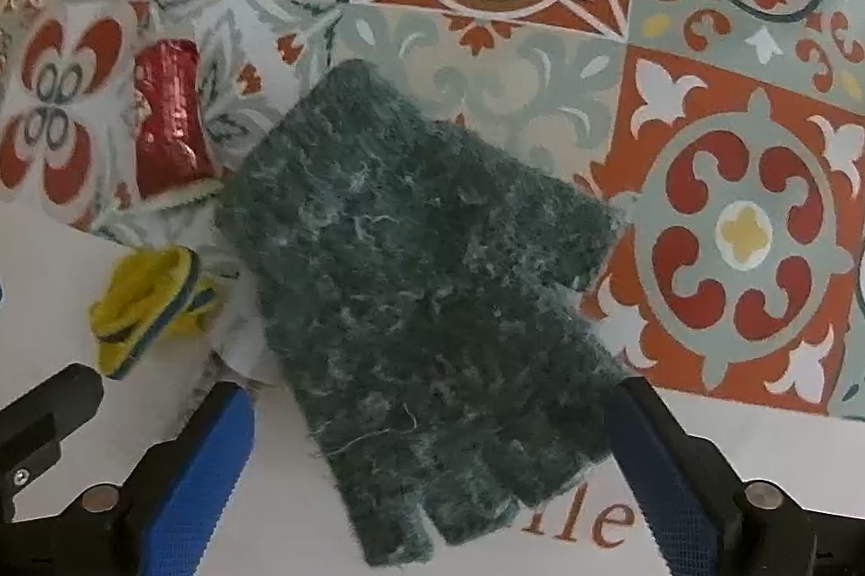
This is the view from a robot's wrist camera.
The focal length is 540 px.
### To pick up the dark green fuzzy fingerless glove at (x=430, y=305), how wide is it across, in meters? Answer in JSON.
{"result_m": 0.094}

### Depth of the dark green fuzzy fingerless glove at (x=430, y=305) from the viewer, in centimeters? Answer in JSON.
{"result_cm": 13.6}

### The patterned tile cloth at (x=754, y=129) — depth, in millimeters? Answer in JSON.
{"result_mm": 143}

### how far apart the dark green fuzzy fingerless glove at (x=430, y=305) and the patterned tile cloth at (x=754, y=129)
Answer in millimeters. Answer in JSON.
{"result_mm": 113}

